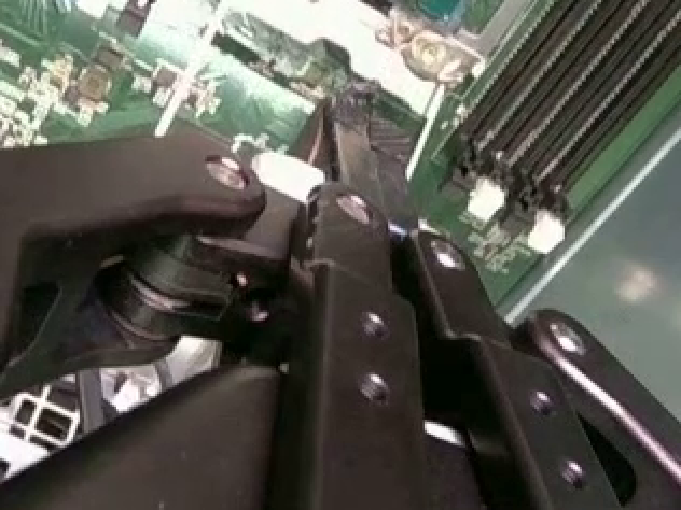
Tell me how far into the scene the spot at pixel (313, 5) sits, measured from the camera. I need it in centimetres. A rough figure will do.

21 centimetres

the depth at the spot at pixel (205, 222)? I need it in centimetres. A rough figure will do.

11 centimetres

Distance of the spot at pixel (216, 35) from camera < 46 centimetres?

yes

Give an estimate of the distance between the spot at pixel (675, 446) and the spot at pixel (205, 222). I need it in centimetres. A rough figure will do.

7 centimetres

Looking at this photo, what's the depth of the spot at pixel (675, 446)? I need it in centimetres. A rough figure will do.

11 centimetres

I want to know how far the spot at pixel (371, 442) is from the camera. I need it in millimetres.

80 millimetres

